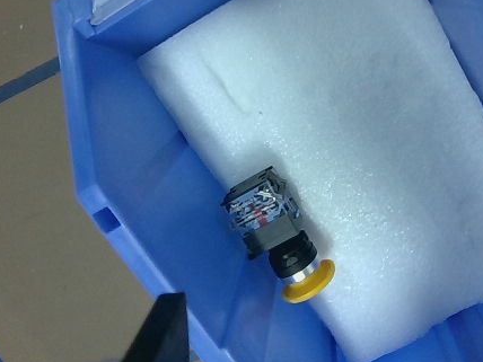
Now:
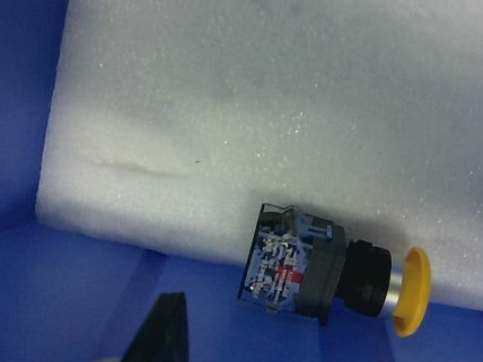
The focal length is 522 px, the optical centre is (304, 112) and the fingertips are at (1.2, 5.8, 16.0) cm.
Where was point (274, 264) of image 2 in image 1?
[258, 204]
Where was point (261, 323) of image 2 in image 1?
[220, 229]
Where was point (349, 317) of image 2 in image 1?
[264, 264]
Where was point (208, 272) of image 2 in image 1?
[199, 172]
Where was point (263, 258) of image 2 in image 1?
[255, 197]
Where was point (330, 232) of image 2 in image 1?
[297, 214]
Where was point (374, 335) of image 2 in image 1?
[268, 283]
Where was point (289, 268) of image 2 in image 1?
[263, 213]
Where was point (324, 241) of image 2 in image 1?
[293, 215]
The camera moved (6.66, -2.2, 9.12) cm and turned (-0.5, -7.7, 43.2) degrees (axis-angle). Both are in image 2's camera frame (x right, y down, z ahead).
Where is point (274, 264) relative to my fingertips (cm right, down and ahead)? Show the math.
In image 1: (258, 204)
Lens distortion: small
Corrected for the turn = (258, 204) rotated by (0.5, 7.7, -43.2) degrees = (396, 181)
Disparity in x = 396 - 274 = 122 px
Pixels from centre = 396 - 304 = 92 px
Depth = (focal length * move right - pixels from centre * move ahead) / disparity = (522 * 6.66 - 92 * 9.12) / 122 = (3476.52 - 839.04) / 122 = 2637.48 / 122 = 21.6 cm
Right of the camera = (x - centre x) * depth / focal length = (274 - 304) * 21.6 / 522 = -1.2 cm
Down from the camera = (y - centre y) * depth / focal length = (264 - 112) * 21.6 / 522 = 6.3 cm
From the fingertips = (right, down, depth) - fingertips = (-1.2, 6.3, 21.6) - (1.2, 5.8, 16.0) = (-2.4, 0.5, 5.6) cm
Would closing now pinch that exact spot? no
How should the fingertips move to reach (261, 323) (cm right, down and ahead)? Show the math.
In image 1: (220, 229)
Lens distortion: small
Corrected for the turn = (220, 229) rotated by (0.5, 7.7, -43.2) degrees = (385, 225)
Disparity in x = 385 - 261 = 124 px
Pixels from centre = 385 - 304 = 81 px
Depth = (focal length * move right - pixels from centre * move ahead) / disparity = (522 * 6.66 - 81 * 9.12) / 124 = (3476.52 - 738.72) / 124 = 2737.8 / 124 = 22.1 cm
Right of the camera = (x - centre x) * depth / focal length = (261 - 304) * 22.1 / 522 = -1.8 cm
Down from the camera = (y - centre y) * depth / focal length = (323 - 112) * 22.1 / 522 = 8.9 cm
From the fingertips = (right, down, depth) - fingertips = (-1.8, 8.9, 22.1) - (1.2, 5.8, 16.0) = (-3.0, 3.1, 6.1) cm
Would closing now pinch that exact spot? no
